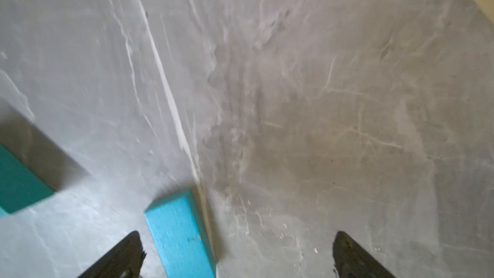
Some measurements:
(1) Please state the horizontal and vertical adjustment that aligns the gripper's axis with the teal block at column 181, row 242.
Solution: left 1.3in, down 1.2in
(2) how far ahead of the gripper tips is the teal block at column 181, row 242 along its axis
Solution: around 0.8in
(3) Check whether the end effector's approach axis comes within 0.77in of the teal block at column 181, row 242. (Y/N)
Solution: N
